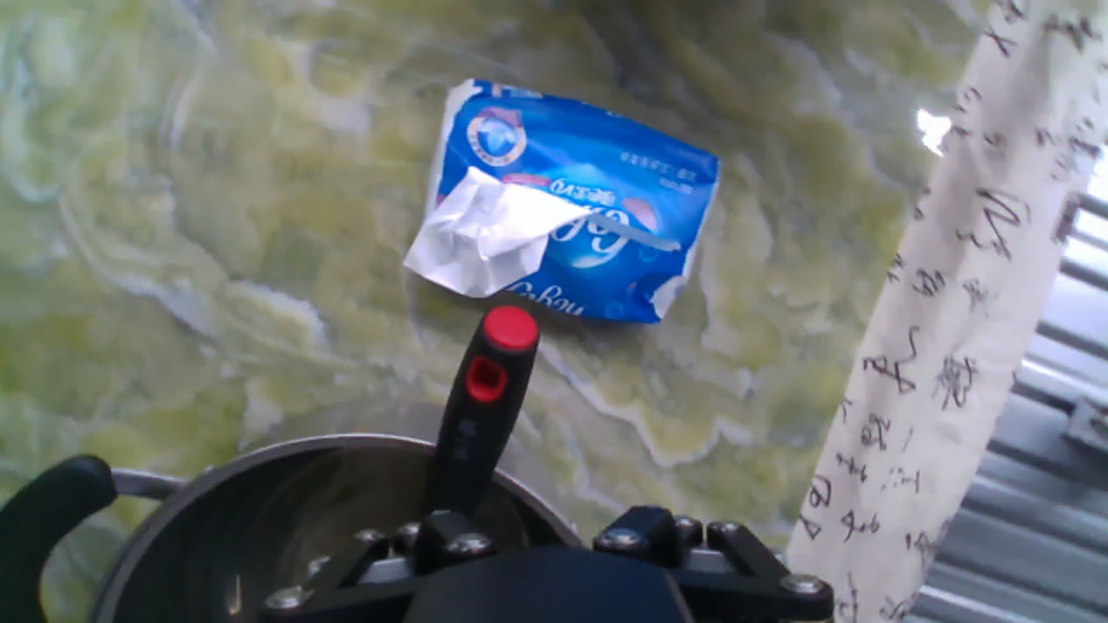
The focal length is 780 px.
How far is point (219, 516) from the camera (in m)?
0.404
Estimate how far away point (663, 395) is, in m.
0.469
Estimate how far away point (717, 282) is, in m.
0.459
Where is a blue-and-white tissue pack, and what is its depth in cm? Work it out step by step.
Position in the image: (572, 192)
Endpoints: (431, 174), (694, 243)
Apparent span = sqrt((694 - 431)^2 + (243 - 174)^2) = 272 px
True span ≈ 14.1 cm
Distance = focal length * true span / apparent span = 780 * 14.1 / 272 = 40.4 cm
